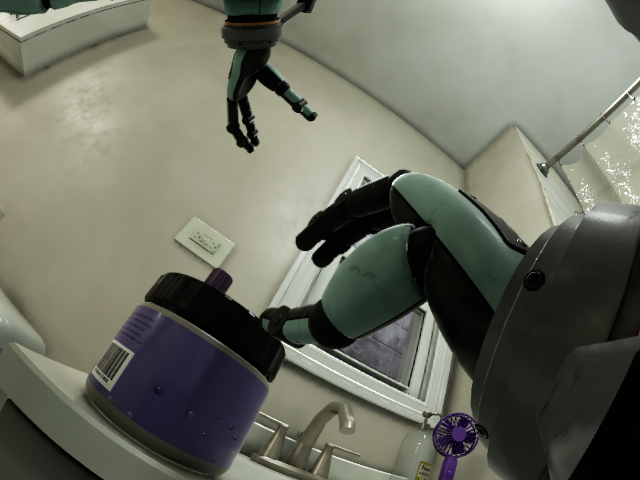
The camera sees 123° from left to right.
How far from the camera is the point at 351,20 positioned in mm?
1220

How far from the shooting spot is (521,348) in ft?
0.12

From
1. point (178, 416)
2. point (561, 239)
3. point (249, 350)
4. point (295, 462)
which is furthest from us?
point (295, 462)

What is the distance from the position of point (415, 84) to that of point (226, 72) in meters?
0.94

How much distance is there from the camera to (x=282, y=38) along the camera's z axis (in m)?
1.40

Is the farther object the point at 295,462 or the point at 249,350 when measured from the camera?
the point at 295,462

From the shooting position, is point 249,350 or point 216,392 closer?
point 216,392

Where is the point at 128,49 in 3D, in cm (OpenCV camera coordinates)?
(-78.8, -78.4, 87.4)

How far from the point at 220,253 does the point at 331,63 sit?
1.29 m

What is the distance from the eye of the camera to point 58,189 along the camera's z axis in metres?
0.53

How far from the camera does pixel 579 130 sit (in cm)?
108.7

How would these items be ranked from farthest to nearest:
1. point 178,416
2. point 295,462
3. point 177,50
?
point 177,50 > point 295,462 > point 178,416

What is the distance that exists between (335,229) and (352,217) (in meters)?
0.01

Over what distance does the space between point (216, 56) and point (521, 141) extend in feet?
4.69

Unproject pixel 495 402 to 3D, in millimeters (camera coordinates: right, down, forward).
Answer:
(30, 27, 39)

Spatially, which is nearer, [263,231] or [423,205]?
[423,205]

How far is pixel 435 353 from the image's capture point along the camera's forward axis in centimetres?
78.9

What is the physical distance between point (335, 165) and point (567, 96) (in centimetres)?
128.2

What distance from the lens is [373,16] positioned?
1.17m

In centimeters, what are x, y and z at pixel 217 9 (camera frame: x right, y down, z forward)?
(-62.1, -139.7, 135.6)

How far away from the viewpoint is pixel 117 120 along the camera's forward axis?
70.1 centimetres

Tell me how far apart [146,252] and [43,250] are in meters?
0.26

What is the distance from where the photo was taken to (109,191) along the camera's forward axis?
598 mm
